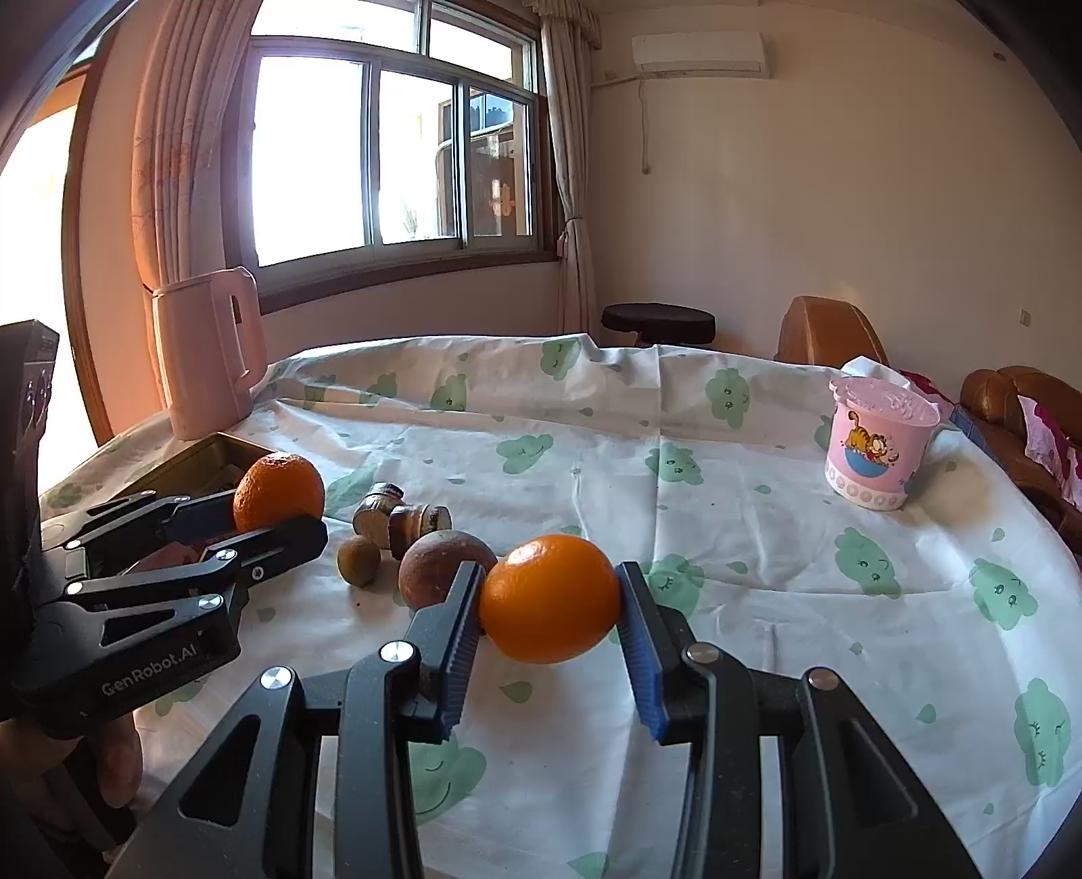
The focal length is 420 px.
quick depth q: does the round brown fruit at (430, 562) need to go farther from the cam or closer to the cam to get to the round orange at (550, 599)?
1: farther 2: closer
2: closer

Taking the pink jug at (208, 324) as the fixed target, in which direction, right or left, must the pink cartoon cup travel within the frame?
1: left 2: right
1: left

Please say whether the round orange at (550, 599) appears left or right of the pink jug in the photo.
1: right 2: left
1: right

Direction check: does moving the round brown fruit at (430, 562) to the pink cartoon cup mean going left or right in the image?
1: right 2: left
1: right

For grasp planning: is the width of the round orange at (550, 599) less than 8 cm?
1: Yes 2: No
1: Yes

